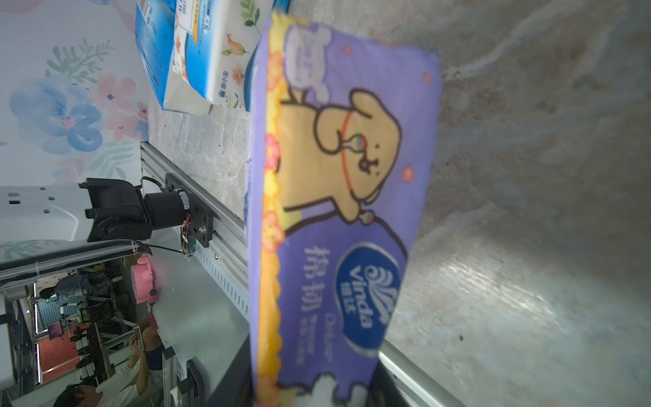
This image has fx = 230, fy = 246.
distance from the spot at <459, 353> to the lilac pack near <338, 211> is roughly 18.2 centimeters
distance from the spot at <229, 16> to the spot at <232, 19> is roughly 0.3 centimeters
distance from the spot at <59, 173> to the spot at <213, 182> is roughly 45.3 centimeters
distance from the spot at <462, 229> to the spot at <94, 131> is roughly 75.9 centimeters
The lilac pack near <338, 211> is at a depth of 5.2 centimeters.
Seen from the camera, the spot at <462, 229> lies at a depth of 15.3 centimeters.
